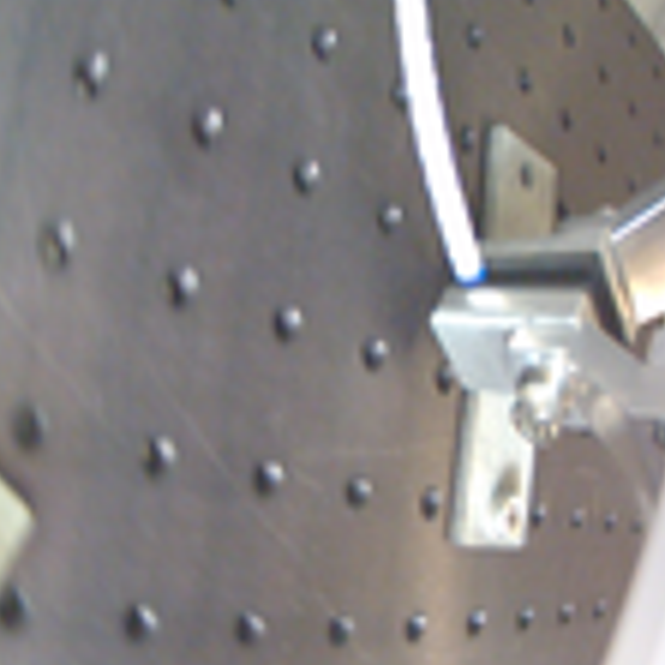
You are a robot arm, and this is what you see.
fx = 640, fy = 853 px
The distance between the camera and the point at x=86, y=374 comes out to 10.5 cm.
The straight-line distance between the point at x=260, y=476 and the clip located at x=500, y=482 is 7.2 cm.
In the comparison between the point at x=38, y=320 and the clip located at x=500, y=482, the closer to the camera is the point at x=38, y=320.
